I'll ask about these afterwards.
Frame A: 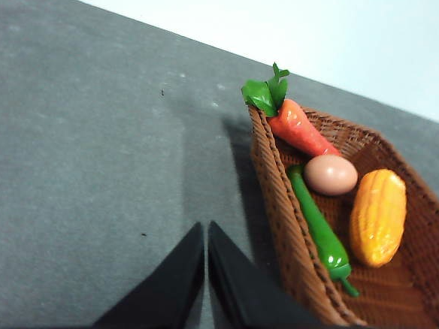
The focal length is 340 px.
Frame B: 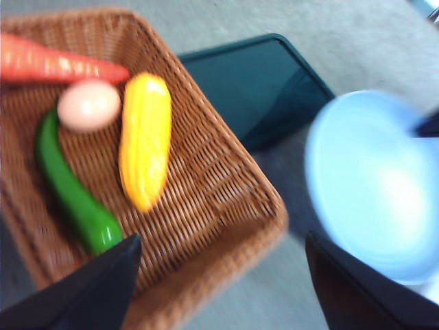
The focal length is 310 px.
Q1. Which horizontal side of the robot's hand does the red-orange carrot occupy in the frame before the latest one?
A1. Right.

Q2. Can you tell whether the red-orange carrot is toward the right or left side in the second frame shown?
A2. Left.

